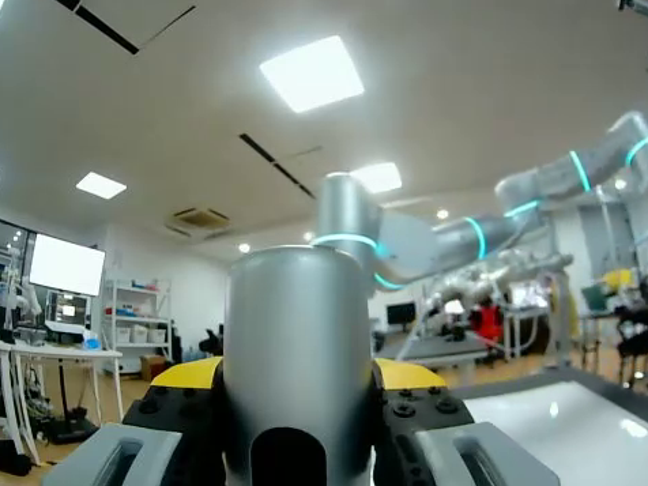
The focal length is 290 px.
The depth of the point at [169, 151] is 2.528 meters.
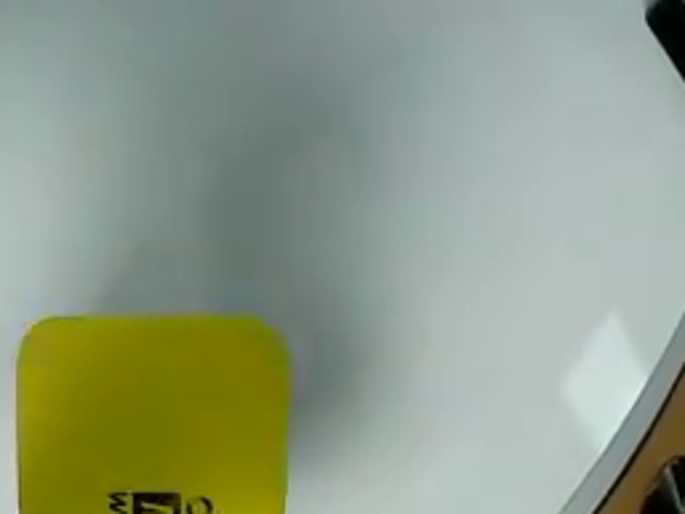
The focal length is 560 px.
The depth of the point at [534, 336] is 0.218 meters.
